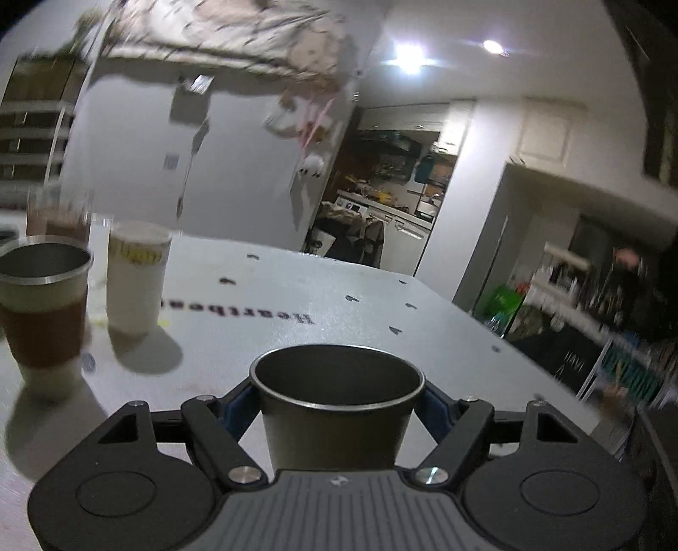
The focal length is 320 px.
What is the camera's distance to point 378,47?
162.0 cm

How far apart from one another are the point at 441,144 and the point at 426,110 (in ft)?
1.741

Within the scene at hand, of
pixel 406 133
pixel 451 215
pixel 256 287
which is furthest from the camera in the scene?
pixel 406 133

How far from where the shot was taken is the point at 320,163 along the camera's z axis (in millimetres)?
1255

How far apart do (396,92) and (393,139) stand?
1.734 ft

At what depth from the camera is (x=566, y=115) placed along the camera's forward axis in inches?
47.32

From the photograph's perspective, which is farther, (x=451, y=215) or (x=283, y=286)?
(x=451, y=215)

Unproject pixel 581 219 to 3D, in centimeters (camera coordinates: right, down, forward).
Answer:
(161.7, -59.8, 157.7)

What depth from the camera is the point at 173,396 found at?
0.230 meters

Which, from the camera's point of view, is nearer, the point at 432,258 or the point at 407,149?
the point at 432,258

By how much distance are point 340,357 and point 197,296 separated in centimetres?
30.8

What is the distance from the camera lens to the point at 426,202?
2343 mm

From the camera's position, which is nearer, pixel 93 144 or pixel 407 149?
pixel 93 144

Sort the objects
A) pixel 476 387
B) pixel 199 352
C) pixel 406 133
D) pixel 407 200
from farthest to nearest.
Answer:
pixel 407 200, pixel 406 133, pixel 476 387, pixel 199 352

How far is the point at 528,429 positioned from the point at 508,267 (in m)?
2.375

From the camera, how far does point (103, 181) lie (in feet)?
3.009

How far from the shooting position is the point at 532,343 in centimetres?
154.6

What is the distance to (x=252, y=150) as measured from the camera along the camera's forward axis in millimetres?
1147

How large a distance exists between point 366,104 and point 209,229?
9.326 feet

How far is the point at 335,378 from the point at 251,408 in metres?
0.056

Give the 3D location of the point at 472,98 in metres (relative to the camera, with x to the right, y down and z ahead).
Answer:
(1.020, -1.603, 1.845)

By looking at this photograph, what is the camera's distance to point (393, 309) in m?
0.631

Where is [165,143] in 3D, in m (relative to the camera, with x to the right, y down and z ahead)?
(-0.674, -0.647, 0.974)
